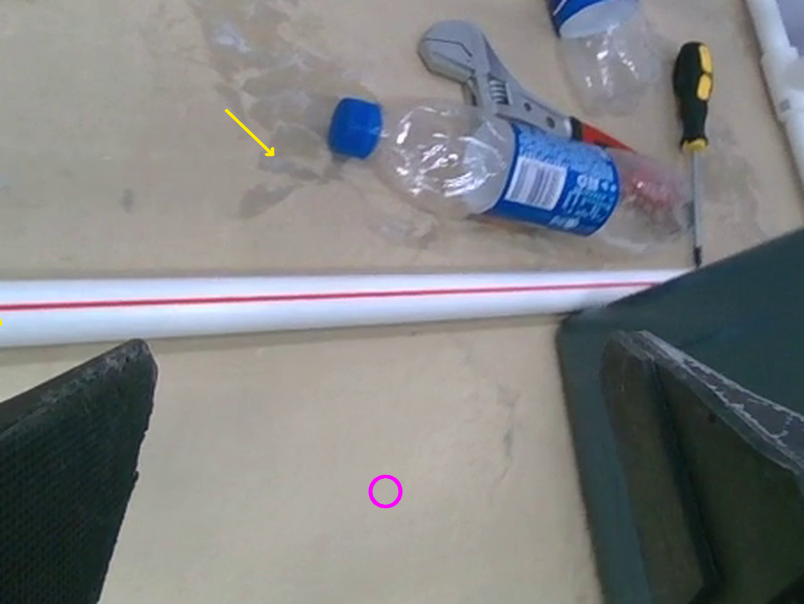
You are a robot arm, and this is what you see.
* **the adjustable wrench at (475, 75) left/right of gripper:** Right.
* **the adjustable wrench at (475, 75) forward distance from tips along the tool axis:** 307 mm.
